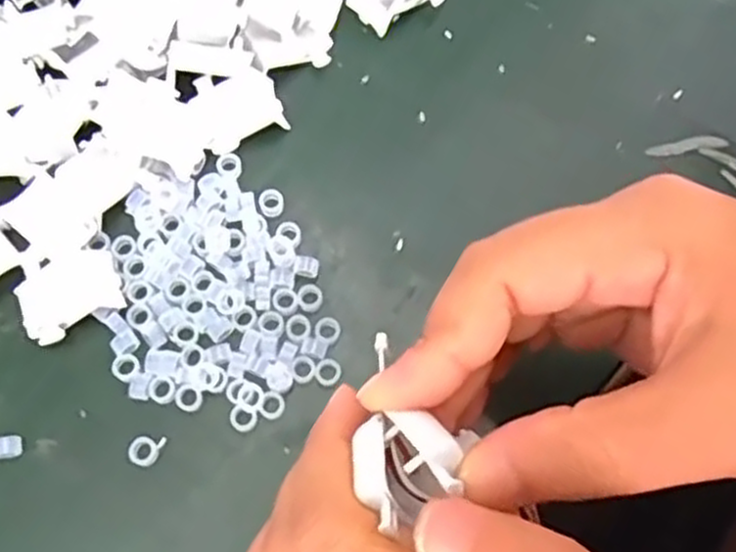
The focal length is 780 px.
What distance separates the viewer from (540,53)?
0.310 m

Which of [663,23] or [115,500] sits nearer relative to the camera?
[115,500]

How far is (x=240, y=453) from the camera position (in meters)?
0.257

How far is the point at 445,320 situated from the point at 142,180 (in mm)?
143

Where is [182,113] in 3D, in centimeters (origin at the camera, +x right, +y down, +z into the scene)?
(-6.8, -6.0, 28.5)

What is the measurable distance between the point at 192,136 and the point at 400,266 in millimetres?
90

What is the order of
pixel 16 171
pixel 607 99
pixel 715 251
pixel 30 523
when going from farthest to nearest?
pixel 607 99 → pixel 16 171 → pixel 30 523 → pixel 715 251

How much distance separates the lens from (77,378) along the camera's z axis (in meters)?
0.261

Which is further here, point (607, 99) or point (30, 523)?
point (607, 99)

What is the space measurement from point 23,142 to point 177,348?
0.315 feet

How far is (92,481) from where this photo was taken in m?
0.253

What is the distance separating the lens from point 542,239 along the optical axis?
18.2cm

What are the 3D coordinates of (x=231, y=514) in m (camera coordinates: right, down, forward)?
(-0.044, 0.077, 0.252)

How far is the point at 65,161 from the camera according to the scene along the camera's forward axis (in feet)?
0.906

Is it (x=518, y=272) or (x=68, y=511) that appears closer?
(x=518, y=272)

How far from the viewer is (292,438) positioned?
261 mm

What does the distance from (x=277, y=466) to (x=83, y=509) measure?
0.207ft

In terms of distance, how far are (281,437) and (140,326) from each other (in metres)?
0.061

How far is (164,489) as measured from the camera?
0.828 feet

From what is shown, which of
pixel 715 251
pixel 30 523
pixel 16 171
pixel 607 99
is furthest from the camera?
pixel 607 99

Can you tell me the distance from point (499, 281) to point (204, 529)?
0.134m

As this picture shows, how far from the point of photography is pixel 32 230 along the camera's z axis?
0.876 ft

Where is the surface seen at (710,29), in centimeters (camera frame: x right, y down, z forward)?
(13.8, -9.9, 31.8)
